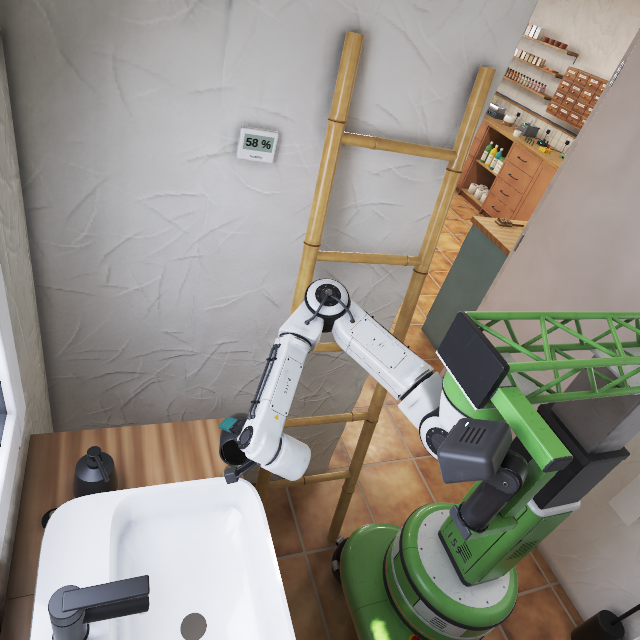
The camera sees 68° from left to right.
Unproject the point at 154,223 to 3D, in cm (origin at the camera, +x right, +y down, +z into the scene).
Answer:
(-40.7, -23.7, 116.9)

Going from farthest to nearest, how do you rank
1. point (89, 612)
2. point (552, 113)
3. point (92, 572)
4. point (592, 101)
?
point (552, 113) > point (592, 101) > point (92, 572) > point (89, 612)

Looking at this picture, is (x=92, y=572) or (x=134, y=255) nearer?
(x=92, y=572)

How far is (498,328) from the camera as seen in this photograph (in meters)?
2.385

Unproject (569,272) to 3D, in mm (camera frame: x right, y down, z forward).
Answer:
(1055, -201, 2011)

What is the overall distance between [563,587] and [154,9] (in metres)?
2.532

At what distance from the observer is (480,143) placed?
5.462 meters

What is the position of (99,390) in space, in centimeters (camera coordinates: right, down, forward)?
(-68.1, 21.8, 147.0)

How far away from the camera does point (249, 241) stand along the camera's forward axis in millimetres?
1285

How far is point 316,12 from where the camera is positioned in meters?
0.977

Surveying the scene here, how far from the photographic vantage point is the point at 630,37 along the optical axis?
4.421 metres

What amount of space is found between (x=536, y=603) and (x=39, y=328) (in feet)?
7.080

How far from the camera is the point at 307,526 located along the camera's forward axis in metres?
2.008

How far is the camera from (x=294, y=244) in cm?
133.6

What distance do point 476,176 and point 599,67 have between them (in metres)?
1.557

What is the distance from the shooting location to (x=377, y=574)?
1.658 m

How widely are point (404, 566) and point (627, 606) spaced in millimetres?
1030

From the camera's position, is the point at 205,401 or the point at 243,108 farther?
the point at 205,401

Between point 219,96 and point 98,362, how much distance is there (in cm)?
83.3

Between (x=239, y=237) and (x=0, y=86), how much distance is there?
0.585 meters

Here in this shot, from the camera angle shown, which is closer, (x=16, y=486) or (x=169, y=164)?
(x=16, y=486)

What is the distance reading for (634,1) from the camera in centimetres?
438.6

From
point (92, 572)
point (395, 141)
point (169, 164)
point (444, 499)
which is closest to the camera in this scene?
point (92, 572)
